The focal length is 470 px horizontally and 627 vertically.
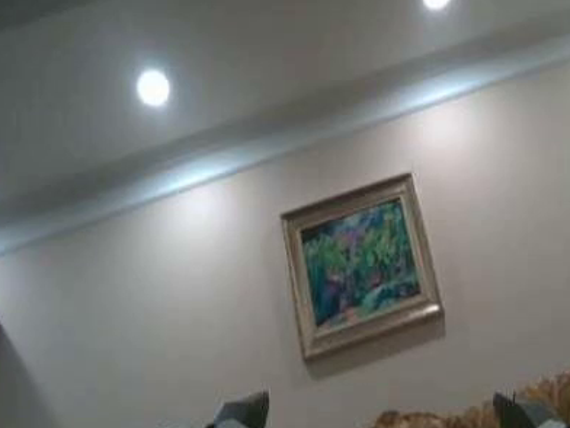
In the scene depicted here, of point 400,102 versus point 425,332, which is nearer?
point 425,332

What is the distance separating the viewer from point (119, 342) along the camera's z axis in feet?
9.297

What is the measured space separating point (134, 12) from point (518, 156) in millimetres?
2126

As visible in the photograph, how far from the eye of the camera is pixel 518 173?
2.634 m

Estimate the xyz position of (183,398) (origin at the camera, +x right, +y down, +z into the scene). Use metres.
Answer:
(-0.546, 0.761, 2.666)

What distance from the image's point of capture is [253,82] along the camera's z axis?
2.775 m

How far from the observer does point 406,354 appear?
2484 millimetres

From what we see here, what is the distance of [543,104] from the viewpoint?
2719 mm

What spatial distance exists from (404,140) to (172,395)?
5.708 ft

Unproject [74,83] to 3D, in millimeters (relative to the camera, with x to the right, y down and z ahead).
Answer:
(-1022, -477, 2545)

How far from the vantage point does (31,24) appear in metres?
2.224

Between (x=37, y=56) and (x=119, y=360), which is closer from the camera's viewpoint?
(x=37, y=56)

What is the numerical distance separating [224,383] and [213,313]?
312mm

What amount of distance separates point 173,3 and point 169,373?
4.779 ft

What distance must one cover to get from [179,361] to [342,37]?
162.9cm

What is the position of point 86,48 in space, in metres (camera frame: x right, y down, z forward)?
(-0.904, -0.569, 2.384)

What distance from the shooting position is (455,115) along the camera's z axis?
110.88 inches

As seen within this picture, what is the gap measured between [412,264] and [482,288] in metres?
0.404

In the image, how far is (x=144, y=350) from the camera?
2.792 m

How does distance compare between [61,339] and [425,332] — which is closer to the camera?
[425,332]

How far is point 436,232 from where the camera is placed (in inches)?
103.98
